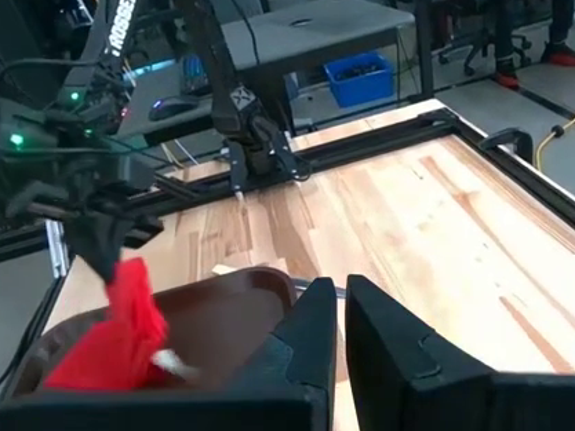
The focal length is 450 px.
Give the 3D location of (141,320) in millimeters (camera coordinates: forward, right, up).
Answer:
(466, -151, -109)

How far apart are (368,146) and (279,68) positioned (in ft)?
1.191

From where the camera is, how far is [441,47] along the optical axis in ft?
11.158

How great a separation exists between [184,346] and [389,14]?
987mm

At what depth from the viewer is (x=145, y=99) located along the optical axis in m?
1.263

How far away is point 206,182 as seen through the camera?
86.7 centimetres

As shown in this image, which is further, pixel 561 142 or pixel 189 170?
pixel 561 142

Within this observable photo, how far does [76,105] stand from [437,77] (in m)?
3.173

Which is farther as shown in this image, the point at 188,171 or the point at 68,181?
the point at 188,171

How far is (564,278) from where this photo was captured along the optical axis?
1.607 feet

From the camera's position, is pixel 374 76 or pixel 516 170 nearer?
pixel 516 170

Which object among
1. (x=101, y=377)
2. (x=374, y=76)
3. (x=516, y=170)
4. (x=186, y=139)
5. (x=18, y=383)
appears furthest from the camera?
(x=374, y=76)

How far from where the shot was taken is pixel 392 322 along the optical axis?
0.077 metres

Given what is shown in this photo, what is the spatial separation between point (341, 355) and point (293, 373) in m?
0.030

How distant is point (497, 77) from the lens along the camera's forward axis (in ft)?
9.762

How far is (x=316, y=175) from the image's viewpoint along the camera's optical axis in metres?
0.823

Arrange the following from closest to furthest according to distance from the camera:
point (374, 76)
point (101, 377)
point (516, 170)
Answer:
point (101, 377)
point (516, 170)
point (374, 76)

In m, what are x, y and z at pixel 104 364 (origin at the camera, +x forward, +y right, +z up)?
(0.454, -0.186, -0.151)

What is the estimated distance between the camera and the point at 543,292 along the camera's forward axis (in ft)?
1.578

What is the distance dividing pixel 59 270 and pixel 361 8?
3.425 ft

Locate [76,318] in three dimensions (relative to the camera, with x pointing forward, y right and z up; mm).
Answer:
(608, -286, -140)

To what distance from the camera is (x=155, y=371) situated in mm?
479

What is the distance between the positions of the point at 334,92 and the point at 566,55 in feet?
5.069
